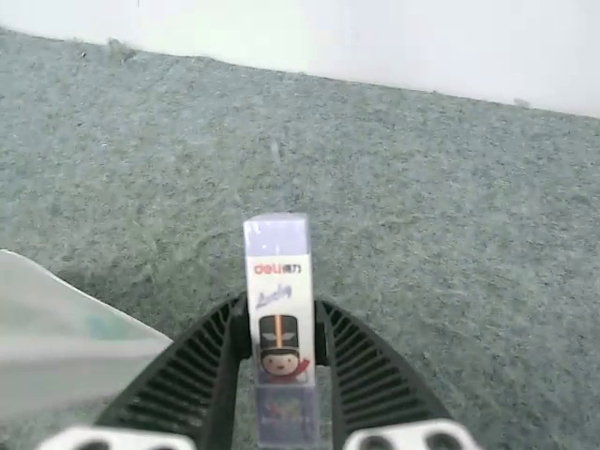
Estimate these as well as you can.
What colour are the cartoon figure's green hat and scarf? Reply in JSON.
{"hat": "black with an orange stripe, not green", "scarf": "red, not green"}
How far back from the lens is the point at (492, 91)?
17.0 inches.
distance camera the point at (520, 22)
15.2 inches.
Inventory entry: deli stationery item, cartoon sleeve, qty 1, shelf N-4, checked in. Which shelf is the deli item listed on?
It is listed on shelf N-4.
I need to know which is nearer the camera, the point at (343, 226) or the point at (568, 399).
The point at (568, 399).
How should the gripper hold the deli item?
Gently, by its sides
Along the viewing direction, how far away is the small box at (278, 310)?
4.7 inches.
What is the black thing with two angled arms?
It is the robot's gripper.
